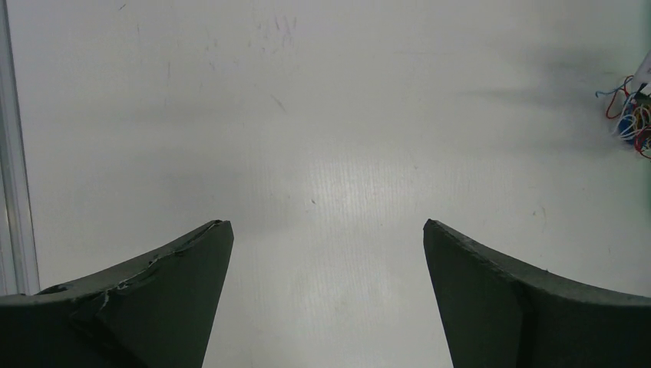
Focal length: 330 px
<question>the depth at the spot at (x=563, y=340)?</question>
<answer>6.0cm</answer>
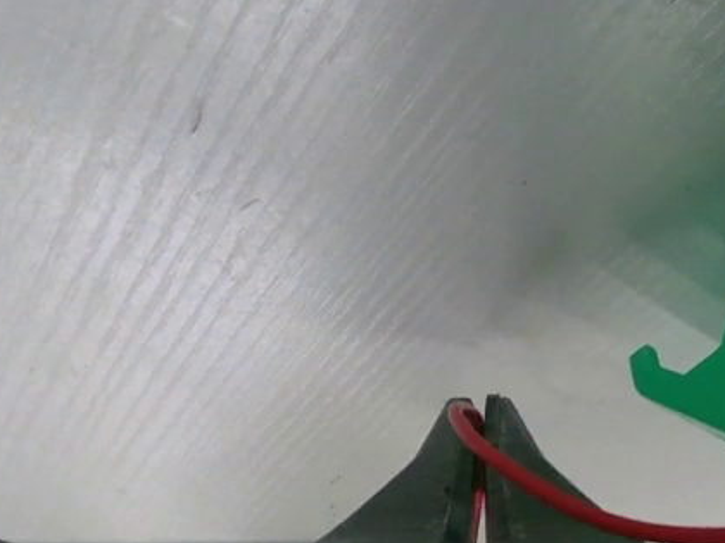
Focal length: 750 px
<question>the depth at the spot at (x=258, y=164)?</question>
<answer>15.1cm</answer>
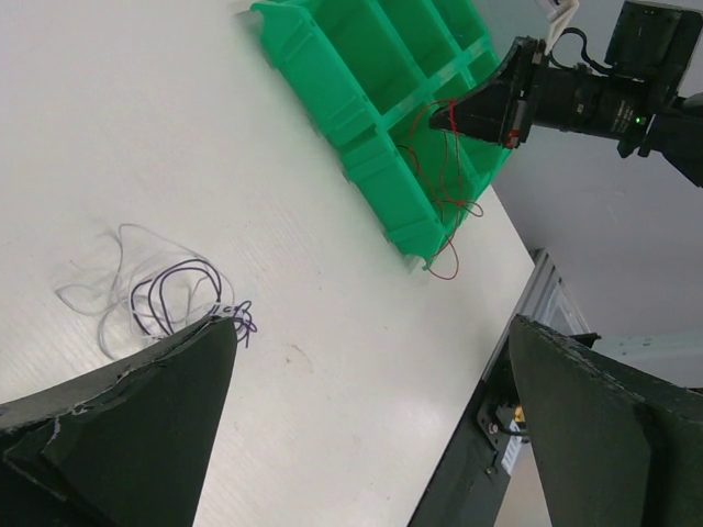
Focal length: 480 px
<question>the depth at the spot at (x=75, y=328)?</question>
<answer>35.1cm</answer>
